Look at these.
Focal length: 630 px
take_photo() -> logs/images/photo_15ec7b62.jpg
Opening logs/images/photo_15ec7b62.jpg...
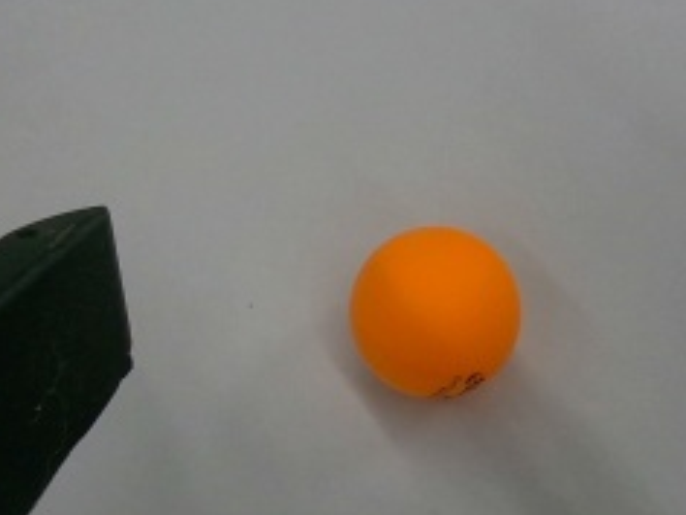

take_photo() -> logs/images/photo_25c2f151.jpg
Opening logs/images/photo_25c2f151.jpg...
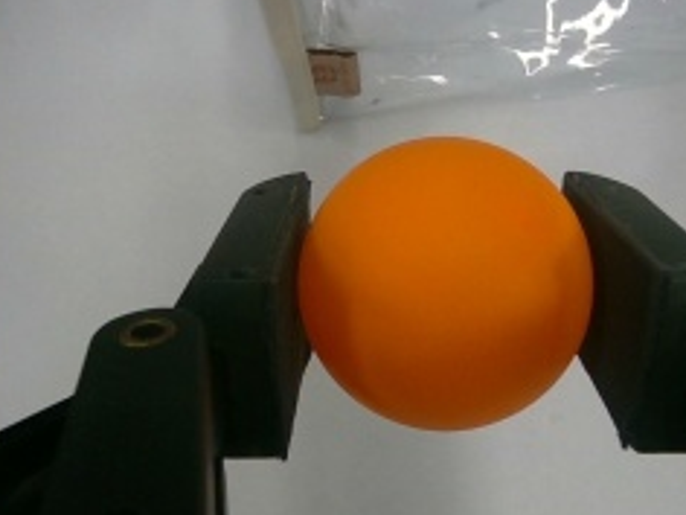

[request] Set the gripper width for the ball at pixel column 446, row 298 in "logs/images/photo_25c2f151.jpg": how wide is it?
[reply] Probably around 4.2 cm.
